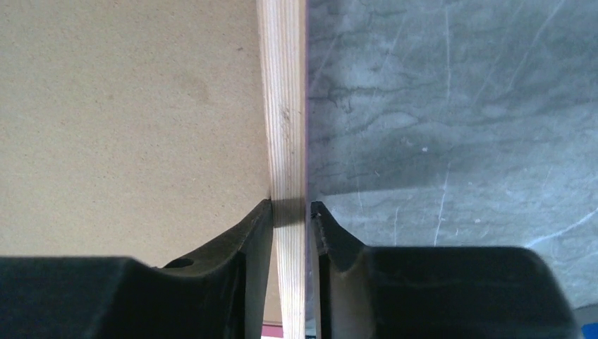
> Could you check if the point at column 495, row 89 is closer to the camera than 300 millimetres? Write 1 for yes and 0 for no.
1
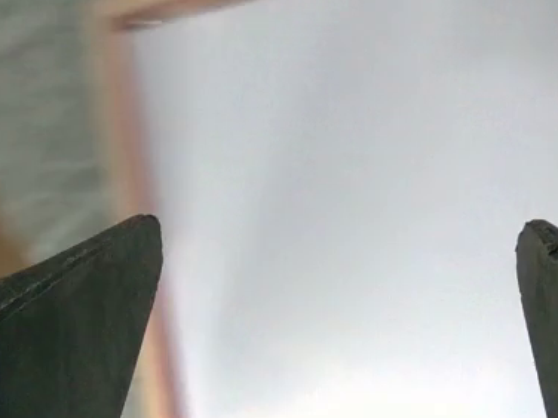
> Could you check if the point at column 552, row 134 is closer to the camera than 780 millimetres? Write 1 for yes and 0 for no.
1
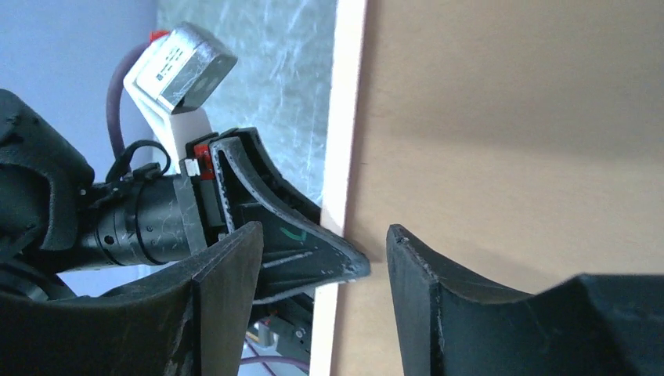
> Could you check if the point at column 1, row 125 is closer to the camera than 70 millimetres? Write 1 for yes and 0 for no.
0
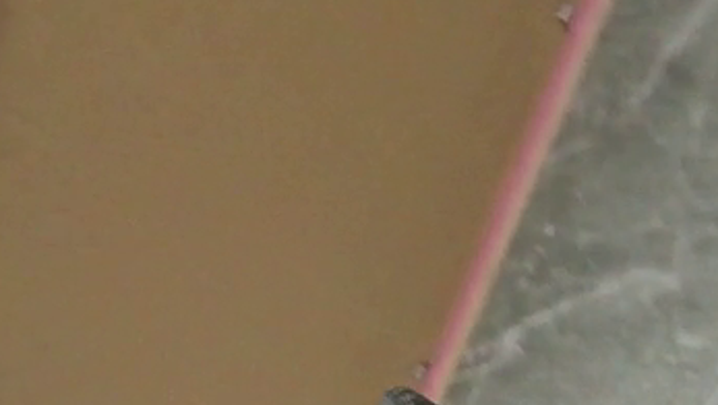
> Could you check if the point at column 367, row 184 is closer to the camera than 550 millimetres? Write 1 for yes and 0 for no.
1
